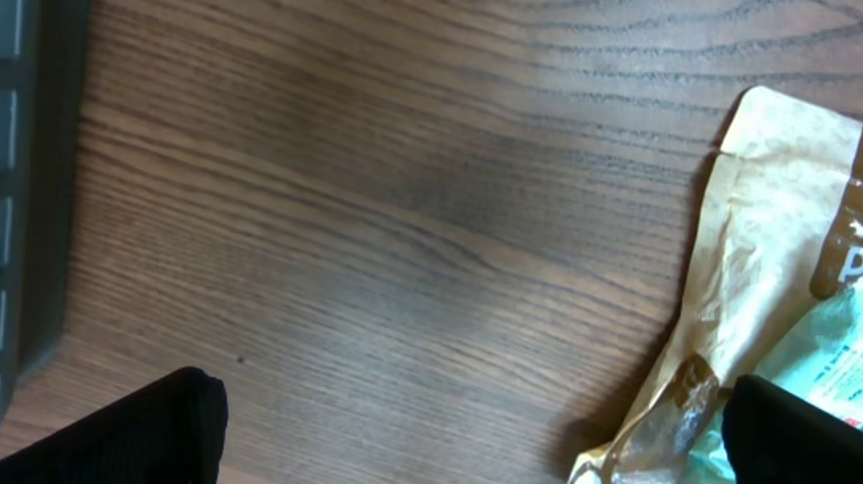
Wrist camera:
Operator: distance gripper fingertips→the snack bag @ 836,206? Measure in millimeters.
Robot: Approximately 169 millimeters
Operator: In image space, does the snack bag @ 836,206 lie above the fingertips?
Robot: Yes
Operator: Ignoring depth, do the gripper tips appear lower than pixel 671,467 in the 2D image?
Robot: No
